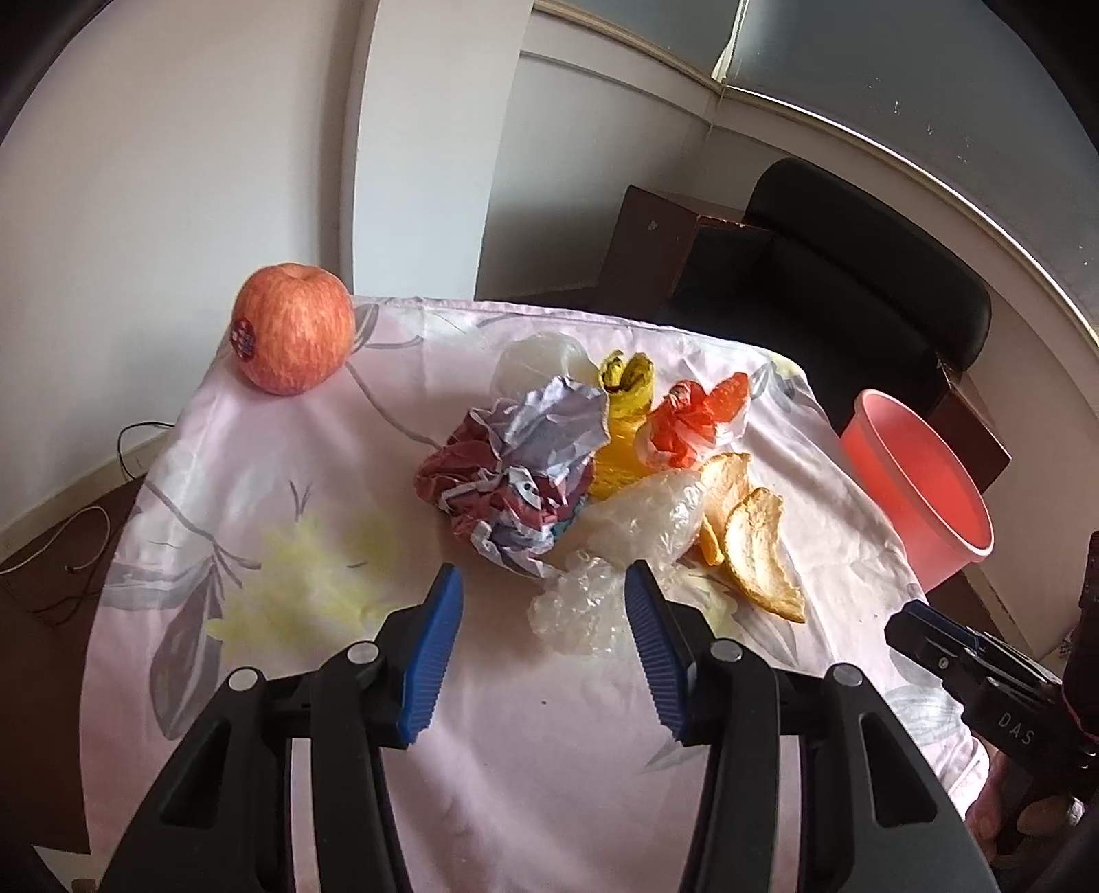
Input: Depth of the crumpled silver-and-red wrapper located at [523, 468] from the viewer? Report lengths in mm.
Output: about 165 mm
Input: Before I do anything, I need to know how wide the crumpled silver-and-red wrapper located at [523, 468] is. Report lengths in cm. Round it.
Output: about 6 cm
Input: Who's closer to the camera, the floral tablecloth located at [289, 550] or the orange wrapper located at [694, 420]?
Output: the floral tablecloth
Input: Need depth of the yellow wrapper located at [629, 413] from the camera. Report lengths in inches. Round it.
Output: about 8 in
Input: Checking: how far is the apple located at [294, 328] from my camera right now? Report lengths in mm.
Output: about 192 mm
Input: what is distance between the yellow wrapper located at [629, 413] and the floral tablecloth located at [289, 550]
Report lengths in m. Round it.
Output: about 0.17 m
